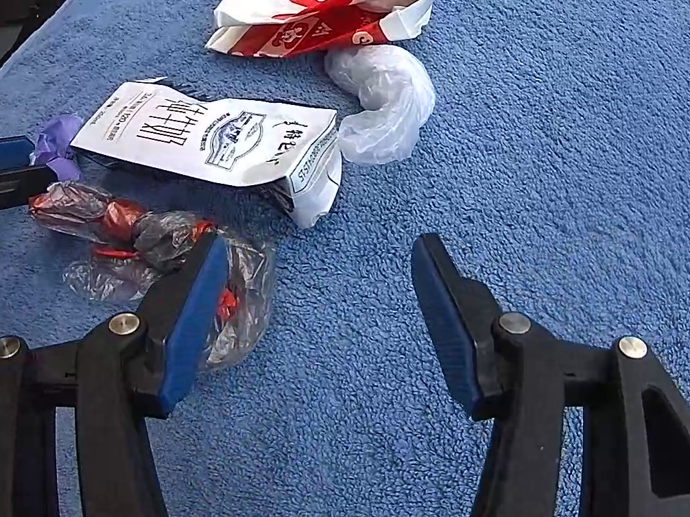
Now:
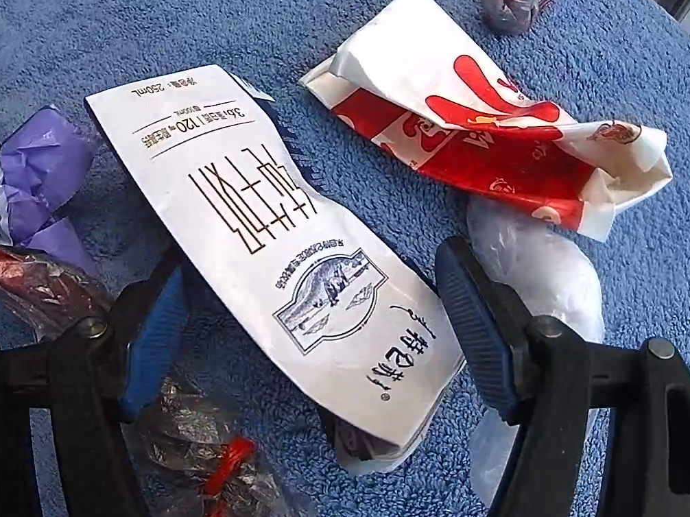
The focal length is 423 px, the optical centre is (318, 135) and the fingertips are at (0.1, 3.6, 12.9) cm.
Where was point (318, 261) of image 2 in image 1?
[218, 128]
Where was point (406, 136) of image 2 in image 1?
[274, 46]
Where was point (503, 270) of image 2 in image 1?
[351, 79]
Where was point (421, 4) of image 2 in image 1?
out of view
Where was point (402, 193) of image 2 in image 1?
[284, 77]
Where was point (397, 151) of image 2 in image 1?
[270, 53]
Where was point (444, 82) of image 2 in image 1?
[283, 7]
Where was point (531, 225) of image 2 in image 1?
[357, 49]
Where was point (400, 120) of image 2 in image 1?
[270, 41]
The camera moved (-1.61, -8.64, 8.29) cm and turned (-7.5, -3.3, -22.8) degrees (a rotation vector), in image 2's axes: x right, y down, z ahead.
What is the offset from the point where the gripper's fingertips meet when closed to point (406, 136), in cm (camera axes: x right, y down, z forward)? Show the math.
Match in image 1: (274, 46)
Lens distortion: small
Corrected for the turn = (274, 46) rotated by (7.5, 3.3, 22.8) degrees = (347, -18)
Disparity in y = -18 - 136 = -154 px
Pixels from centre = -18 - 135 = -153 px
Depth = (focal length * move down - pixels from centre * move ahead) / disparity = (423 * (-8.64) - (-153) * 8.29) / (-154) = (-3654.72 - (-1268.37)) / (-154) = -2386.35 / (-154) = 15.5 cm
Right of the camera = (x - centre x) * depth / focal length = (406 - 318) * 15.5 / 423 = 3.2 cm
Down from the camera = (y - centre y) * depth / focal length = (136 - 135) * 15.5 / 423 = 0.0 cm
From the fingertips = (right, down, depth) - fingertips = (3.2, 0.0, 15.5) - (0.1, 3.6, 12.9) = (3.1, -3.6, 2.6) cm
If I closed now, would that point be between the fingertips? no
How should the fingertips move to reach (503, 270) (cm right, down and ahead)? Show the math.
Match in image 1: (351, 79)
Lens distortion: large, but it has little effect on this depth
Corrected for the turn = (351, 79) rotated by (7.5, 3.3, 22.8) degrees = (407, 45)
Disparity in y = 45 - 270 = -225 px
Pixels from centre = 45 - 135 = -90 px
Depth = (focal length * move down - pixels from centre * move ahead) / disparity = (423 * (-8.64) - (-90) * 8.29) / (-225) = (-3654.72 - (-746.1)) / (-225) = -2908.62 / (-225) = 12.9 cm
Right of the camera: about 6.3 cm
Down from the camera: about 4.6 cm
From the fingertips = (right, down, depth) - fingertips = (6.3, 4.6, 12.9) - (0.1, 3.6, 12.9) = (6.2, 1.0, 0.0) cm
If I closed now, would that point be between the fingertips? no
